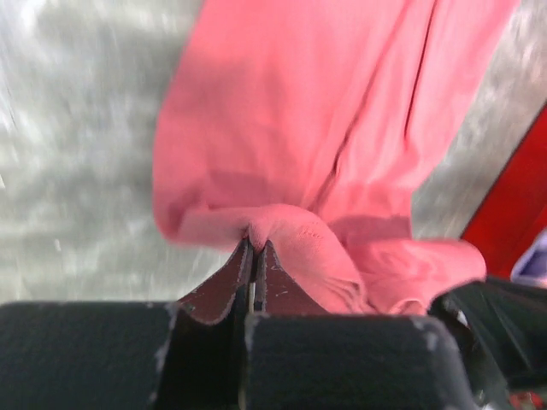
What's the distance from my viewpoint to the spot at pixel 366,163 in cm?
26.9 cm
Pick the farther one: the spot at pixel 127,24 or the spot at pixel 544,216.
the spot at pixel 544,216
I'm trying to figure out if the spot at pixel 42,90 or the spot at pixel 483,367 is closer to the camera. Which?
the spot at pixel 42,90
The spot at pixel 114,14 is how far from the camera in cm?
14.8 cm
